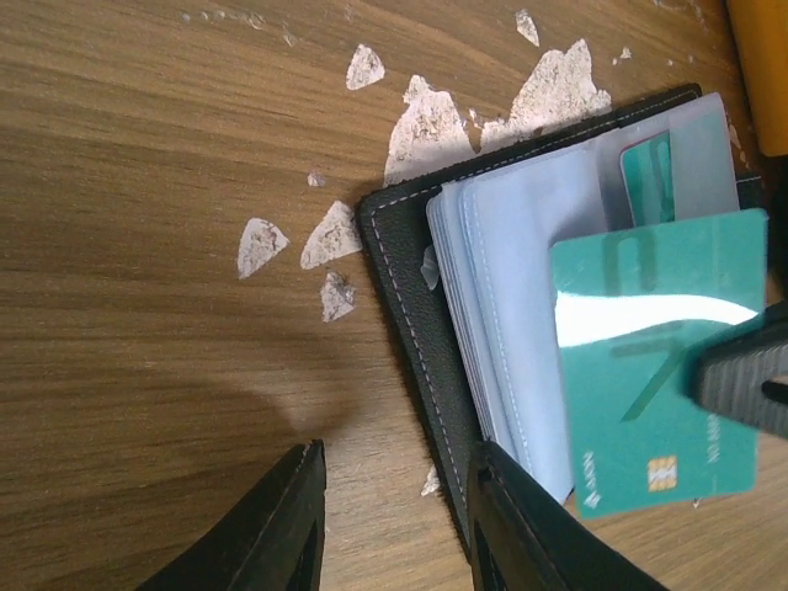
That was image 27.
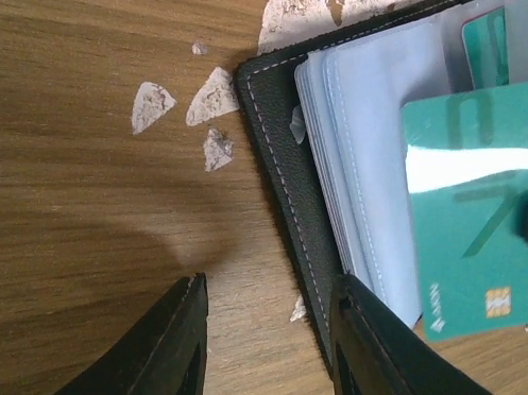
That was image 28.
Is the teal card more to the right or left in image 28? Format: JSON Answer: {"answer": "right"}
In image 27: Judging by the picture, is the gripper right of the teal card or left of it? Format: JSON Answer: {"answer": "left"}
